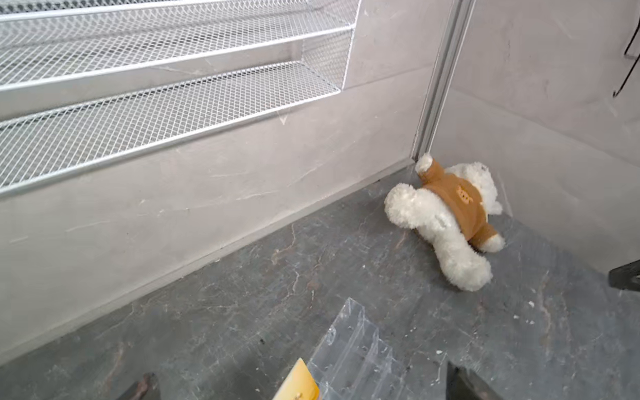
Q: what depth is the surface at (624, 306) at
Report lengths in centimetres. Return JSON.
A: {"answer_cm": 61.8}
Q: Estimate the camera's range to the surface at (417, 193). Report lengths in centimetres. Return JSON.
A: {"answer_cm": 60.9}
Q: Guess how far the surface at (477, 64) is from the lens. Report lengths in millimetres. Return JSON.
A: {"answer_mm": 790}
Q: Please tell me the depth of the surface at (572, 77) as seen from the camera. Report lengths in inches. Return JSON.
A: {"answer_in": 26.2}
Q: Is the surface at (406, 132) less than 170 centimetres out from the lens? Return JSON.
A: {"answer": true}
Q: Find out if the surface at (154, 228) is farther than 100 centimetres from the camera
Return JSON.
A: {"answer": false}
